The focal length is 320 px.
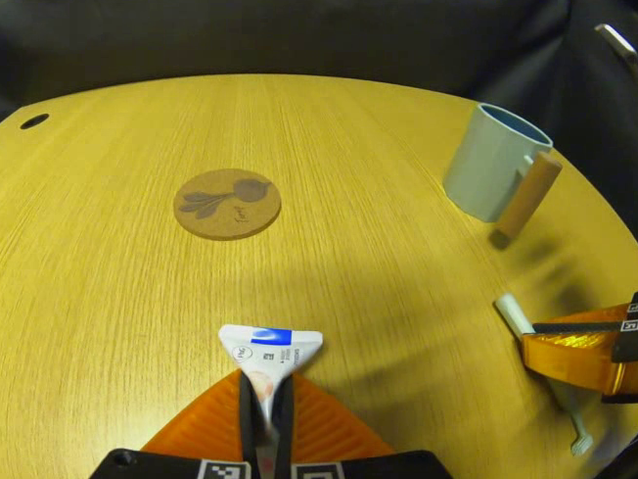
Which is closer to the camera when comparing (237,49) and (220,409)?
(220,409)

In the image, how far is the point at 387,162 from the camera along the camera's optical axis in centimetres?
32.6

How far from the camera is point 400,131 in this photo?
1.315 feet

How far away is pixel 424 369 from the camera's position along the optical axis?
16.6 cm

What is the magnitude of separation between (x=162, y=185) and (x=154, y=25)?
1.303 feet

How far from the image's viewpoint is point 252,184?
259mm

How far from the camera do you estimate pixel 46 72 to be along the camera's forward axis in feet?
1.099

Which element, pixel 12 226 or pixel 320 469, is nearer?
pixel 320 469

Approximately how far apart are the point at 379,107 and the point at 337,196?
0.946 feet

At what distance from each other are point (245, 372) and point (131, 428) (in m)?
0.076

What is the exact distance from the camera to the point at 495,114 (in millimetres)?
253

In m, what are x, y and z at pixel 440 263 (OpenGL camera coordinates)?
(0.095, -0.020, -0.230)

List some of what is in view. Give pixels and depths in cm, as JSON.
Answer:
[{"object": "round wooden desktop", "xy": [58, 305], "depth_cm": 15.0}, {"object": "coaster", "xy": [226, 203], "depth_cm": 23.7}, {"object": "toothpaste", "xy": [268, 359], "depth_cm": 13.3}]

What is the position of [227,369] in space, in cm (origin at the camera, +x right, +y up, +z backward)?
(-4.7, -7.9, -14.8)

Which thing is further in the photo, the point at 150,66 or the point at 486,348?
the point at 150,66

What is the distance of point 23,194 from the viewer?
21.5 cm

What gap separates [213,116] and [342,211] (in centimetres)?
24.5

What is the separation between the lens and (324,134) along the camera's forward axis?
1.157ft
